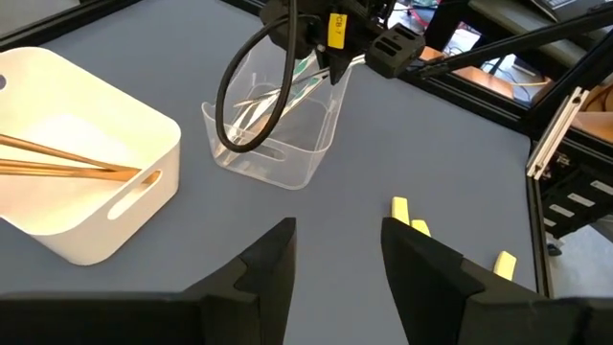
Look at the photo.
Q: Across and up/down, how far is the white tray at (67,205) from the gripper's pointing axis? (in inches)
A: left: 9.7 in, down: 2.9 in
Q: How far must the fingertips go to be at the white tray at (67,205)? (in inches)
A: 12.2 in
